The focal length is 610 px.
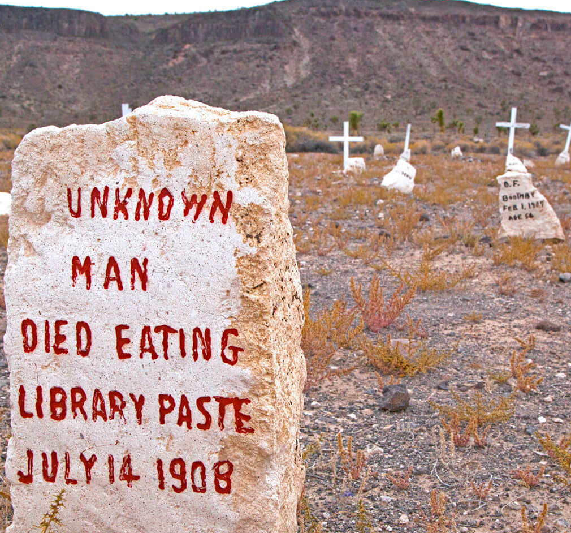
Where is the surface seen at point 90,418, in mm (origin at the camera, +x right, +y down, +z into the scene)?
(-749, 582, 2329)

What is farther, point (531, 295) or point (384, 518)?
point (531, 295)

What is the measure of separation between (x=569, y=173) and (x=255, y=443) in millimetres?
13965

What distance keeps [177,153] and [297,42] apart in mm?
56182

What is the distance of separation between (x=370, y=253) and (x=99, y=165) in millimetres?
5200

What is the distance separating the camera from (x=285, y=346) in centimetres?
238

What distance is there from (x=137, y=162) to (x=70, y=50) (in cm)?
6005

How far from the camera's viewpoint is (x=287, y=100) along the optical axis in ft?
152

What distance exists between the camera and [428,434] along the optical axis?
333 centimetres

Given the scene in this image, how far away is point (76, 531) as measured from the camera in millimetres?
2355

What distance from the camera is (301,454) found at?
2.78m

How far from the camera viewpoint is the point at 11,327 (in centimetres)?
234

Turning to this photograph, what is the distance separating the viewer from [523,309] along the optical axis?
17.4 ft

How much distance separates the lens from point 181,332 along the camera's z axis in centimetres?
224

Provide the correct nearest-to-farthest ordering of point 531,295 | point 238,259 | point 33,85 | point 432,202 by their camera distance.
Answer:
1. point 238,259
2. point 531,295
3. point 432,202
4. point 33,85

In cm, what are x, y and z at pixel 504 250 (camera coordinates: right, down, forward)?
(240, -18, 665)

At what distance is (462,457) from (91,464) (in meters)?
1.84

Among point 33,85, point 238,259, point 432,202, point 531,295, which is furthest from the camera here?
point 33,85

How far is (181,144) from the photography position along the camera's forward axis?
224 centimetres

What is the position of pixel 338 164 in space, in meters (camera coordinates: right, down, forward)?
(1.37, -2.65, 15.79)

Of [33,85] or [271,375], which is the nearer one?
[271,375]

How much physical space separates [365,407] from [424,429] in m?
0.41

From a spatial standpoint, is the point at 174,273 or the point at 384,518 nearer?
the point at 174,273
